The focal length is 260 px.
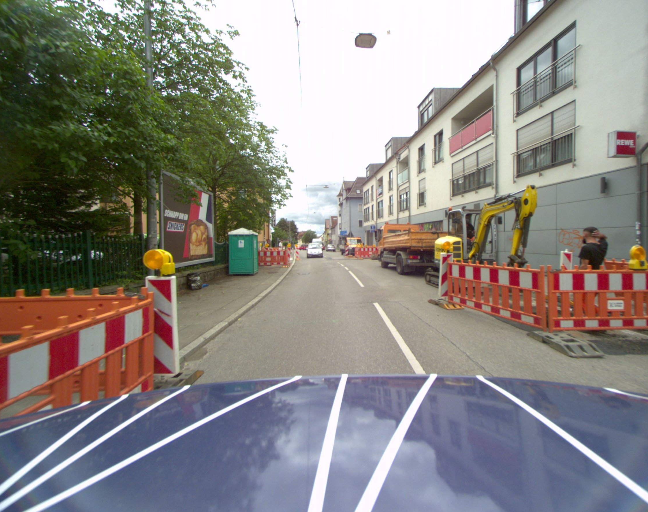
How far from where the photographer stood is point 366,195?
1641 inches

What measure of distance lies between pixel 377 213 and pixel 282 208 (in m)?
24.1

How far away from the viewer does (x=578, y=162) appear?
831cm

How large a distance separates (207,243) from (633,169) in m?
14.2

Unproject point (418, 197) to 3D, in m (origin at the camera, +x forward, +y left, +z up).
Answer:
(21.66, -8.15, 5.00)

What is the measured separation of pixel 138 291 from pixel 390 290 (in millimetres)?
6723

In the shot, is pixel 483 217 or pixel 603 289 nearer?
pixel 603 289

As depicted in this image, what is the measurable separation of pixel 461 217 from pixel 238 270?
944cm

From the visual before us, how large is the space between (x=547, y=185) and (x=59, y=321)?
13633 mm

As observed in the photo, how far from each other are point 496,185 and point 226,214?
14.0 m

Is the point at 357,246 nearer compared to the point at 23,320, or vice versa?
the point at 23,320

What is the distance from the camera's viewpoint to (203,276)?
33.6 ft

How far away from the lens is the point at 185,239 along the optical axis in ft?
29.3

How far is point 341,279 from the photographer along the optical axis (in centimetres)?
1116

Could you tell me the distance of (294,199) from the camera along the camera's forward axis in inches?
568

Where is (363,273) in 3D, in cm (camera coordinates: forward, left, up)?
(1316, -207, -85)

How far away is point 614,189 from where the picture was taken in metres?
7.26

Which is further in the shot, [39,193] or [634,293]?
[39,193]

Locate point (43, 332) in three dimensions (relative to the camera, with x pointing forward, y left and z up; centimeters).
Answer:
(263, 251, -68)

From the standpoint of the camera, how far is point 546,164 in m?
9.76

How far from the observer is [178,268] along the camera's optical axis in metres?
8.47

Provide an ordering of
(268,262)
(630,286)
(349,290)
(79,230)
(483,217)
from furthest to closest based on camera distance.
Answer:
1. (268,262)
2. (349,290)
3. (483,217)
4. (79,230)
5. (630,286)

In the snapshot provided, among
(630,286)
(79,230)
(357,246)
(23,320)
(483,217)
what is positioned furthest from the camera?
(357,246)
